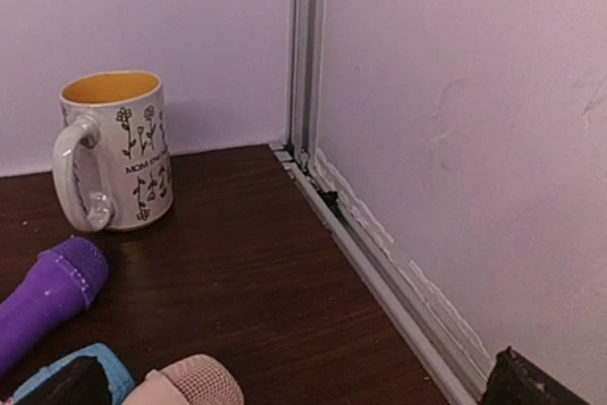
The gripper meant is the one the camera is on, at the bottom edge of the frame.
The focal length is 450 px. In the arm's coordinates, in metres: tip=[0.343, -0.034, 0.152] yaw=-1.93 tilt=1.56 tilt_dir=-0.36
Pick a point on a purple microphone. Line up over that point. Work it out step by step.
Purple microphone: pixel (61, 285)
Going straight down, the gripper lands: below the image
Gap right in the image ≈ -0.147 m
Gap up in the image ≈ 0.131 m
Image right, in the arm's axes = (cos(yaw), sin(yaw)) = (cos(-1.93), sin(-1.93)) = (-0.352, -0.936)
Image up, in the arm's axes = (-sin(yaw), cos(yaw)) = (0.936, -0.352)
Move = gap right × image right + gap up × image up = -0.147 × (-0.352, -0.936) + 0.131 × (0.936, -0.352) = (0.174, 0.091) m
Goal = tip + move = (0.343, -0.034) + (0.174, 0.091) = (0.517, 0.057) m
Distance to move = √(0.174² + 0.091²) = 0.196 m
Lined up already (within 0.02 m)? 0.196 ≥ 0.02, so no
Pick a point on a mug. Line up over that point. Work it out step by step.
Mug: pixel (111, 148)
Going straight down, the gripper lands: below the image
Gap right in the image ≈ -0.137 m
Gap up in the image ≈ 0.232 m
Image right, in the arm's axes = (cos(yaw), sin(yaw)) = (cos(-1.93), sin(-1.93)) = (-0.352, -0.936)
Image up, in the arm's axes = (-sin(yaw), cos(yaw)) = (0.936, -0.352)
Move = gap right × image right + gap up × image up = -0.137 × (-0.352, -0.936) + 0.232 × (0.936, -0.352) = (0.265, 0.047) m
Goal = tip + move = (0.343, -0.034) + (0.265, 0.047) = (0.608, 0.013) m
Distance to move = √(0.265² + 0.047²) = 0.269 m
Lined up already (within 0.02 m)? 0.269 ≥ 0.02, so no
